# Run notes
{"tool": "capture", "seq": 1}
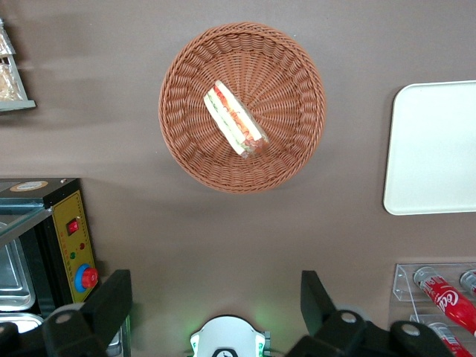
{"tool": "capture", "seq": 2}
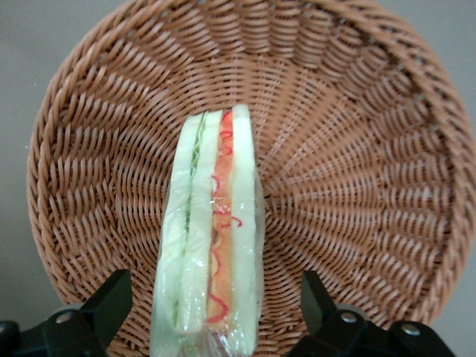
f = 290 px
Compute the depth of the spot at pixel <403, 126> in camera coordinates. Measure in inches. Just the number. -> 7.5
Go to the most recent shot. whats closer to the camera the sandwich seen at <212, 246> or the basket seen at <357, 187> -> sandwich
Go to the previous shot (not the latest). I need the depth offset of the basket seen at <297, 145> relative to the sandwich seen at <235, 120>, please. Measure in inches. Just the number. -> 3.1
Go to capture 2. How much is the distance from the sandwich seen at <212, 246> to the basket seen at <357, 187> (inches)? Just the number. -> 5.1
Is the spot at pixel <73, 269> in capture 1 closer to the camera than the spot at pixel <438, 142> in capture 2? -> no
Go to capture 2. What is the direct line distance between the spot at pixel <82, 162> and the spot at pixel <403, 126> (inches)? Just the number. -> 8.9
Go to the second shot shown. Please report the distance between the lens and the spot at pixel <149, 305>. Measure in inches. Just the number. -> 9.4
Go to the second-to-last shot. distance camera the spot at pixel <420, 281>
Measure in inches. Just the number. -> 25.6
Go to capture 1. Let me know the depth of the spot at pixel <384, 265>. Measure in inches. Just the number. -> 26.0
